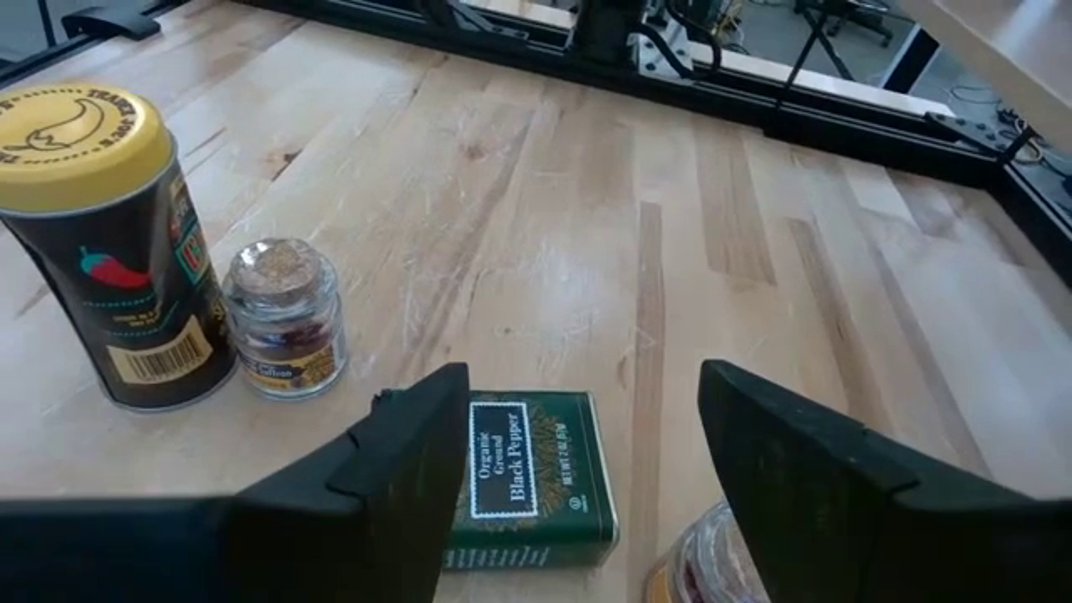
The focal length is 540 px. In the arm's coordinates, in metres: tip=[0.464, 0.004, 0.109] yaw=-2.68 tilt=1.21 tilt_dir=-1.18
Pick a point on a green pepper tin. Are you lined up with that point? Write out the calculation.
Green pepper tin: at (528, 478)
Where the gripper would land if lowered straight down: (506, 598)
Offset right in the picture ≈ 0.002 m
Offset up in the picture ≈ 0.026 m
Picture right, in the arm's axes = (cos(yaw), sin(yaw)) = (cos(-2.68), sin(-2.68)) = (-0.895, -0.445)
Picture up, in the arm's axes = (-sin(yaw), cos(yaw)) = (0.445, -0.895)
Move = offset right × picture right + offset up × picture up = 0.002 × (-0.895, -0.445) + 0.026 × (0.445, -0.895) = (0.010, -0.024) m
New position = tip + move = (0.464, 0.004) + (0.010, -0.024) = (0.474, -0.020) m
Distance to move = √(0.010² + (-0.024)²) = 0.026 m
Lined up (within 0.02 m)? 0.026 ≥ 0.02, so no
